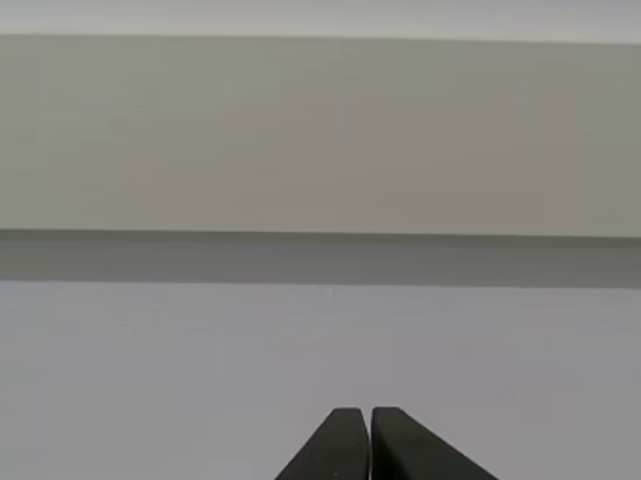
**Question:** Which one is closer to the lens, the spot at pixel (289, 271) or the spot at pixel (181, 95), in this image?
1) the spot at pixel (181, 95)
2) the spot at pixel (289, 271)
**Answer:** 1

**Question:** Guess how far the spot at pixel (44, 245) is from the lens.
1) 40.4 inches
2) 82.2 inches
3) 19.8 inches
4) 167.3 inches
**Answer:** 3

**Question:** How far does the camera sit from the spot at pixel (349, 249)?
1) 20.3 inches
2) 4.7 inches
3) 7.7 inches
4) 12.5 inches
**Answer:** 1

